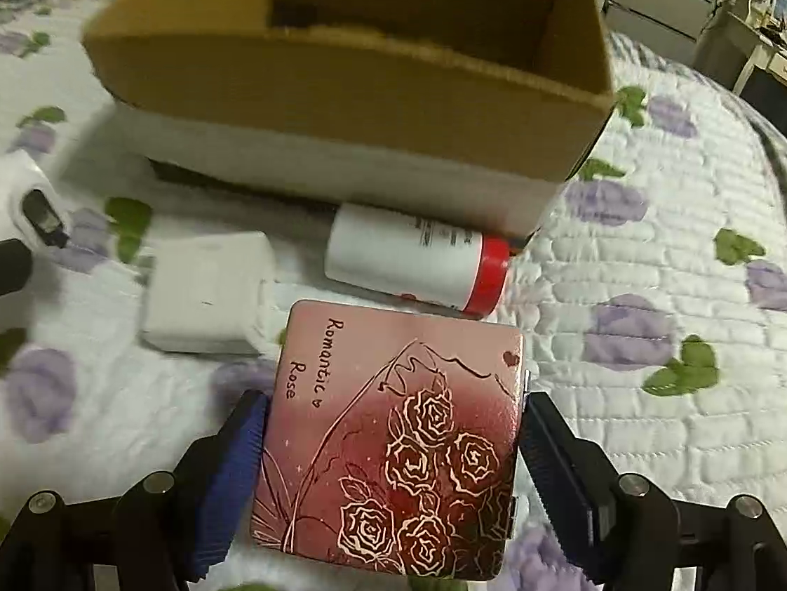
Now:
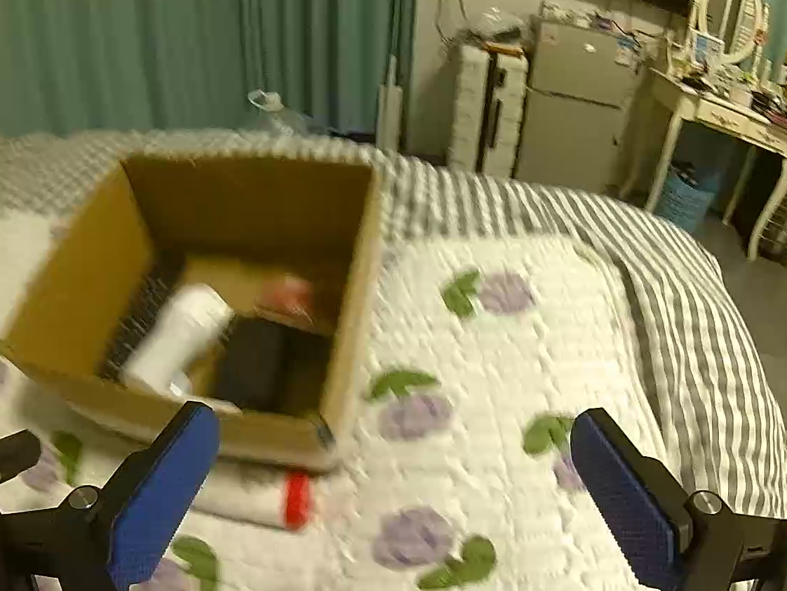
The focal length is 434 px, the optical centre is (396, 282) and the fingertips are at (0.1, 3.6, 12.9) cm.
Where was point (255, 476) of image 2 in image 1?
[437, 229]
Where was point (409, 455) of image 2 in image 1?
[610, 240]
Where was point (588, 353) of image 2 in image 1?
[748, 191]
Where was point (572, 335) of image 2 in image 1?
[734, 171]
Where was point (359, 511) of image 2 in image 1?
[560, 298]
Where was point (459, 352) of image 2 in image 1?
[636, 155]
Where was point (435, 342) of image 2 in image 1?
[611, 140]
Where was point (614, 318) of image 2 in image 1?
[763, 168]
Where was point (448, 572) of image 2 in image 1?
[675, 377]
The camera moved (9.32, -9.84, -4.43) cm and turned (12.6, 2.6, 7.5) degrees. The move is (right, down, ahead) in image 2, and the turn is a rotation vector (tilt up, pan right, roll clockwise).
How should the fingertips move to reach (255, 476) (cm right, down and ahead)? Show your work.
Match in image 1: (437, 229)
Lens distortion: too large to triangulate
Depth by eye ~ 22.8 cm
Right of the camera ~ -8.3 cm
Down from the camera ~ 11.5 cm
From the fingertips = (right, down, depth) - fingertips = (-8.3, 11.5, 22.8) - (0.1, 3.6, 12.9) = (-8.4, 7.9, 9.9) cm
Would closing now pinch that exact spot? no
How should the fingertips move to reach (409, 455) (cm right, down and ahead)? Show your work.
Match in image 1: (610, 240)
Lens distortion: too large to triangulate
Depth by eye ~ 25.7 cm
Right of the camera ~ 0.9 cm
Down from the camera ~ 10.9 cm
From the fingertips = (right, down, depth) - fingertips = (0.9, 10.9, 25.7) - (0.1, 3.6, 12.9) = (0.8, 7.3, 12.8) cm
Would closing now pinch that exact spot? no
